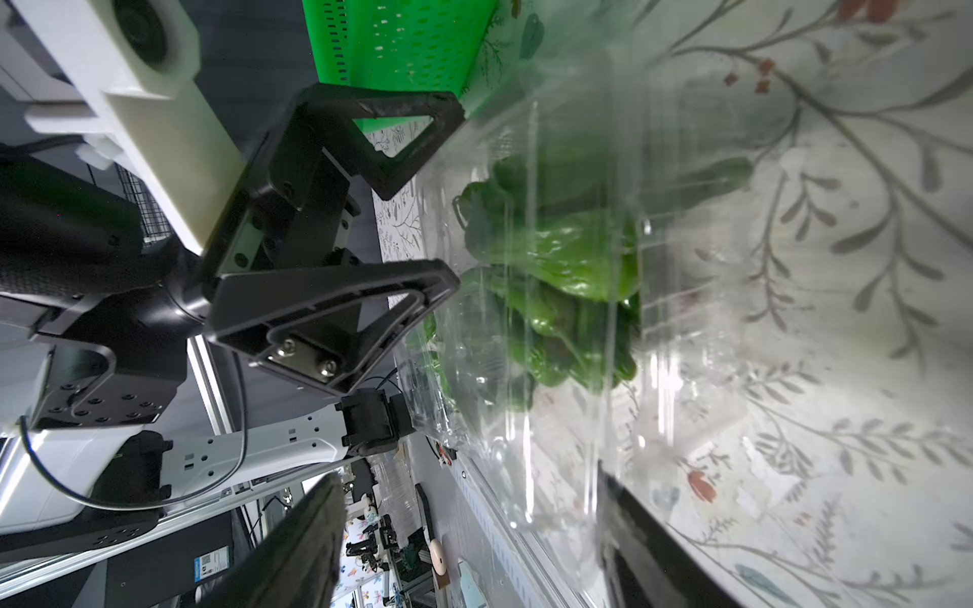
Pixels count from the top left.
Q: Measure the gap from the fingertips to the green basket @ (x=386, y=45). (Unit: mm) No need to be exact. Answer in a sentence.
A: The green basket sits 225mm from the gripper's fingertips.
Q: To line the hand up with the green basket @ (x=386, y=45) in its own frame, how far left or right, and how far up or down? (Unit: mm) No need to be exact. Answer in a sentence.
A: Shift 52mm left and 123mm up.
